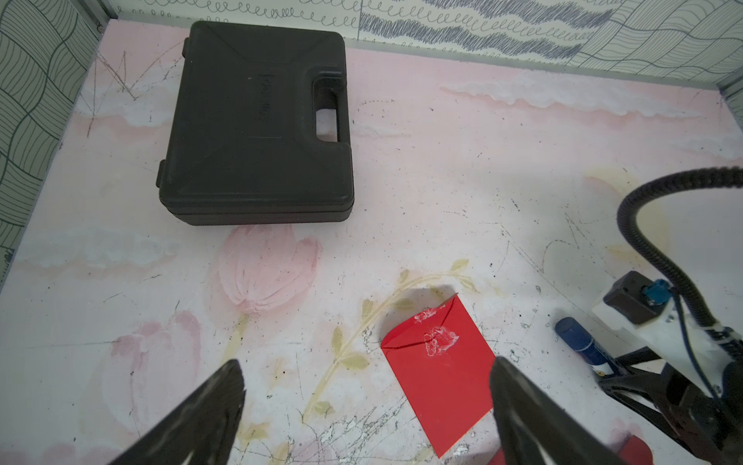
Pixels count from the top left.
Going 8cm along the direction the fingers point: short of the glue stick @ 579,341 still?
yes
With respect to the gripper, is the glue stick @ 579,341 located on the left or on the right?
right
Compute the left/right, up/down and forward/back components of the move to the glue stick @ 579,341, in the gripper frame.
24.4cm to the right; 15.6cm down; 14.7cm forward
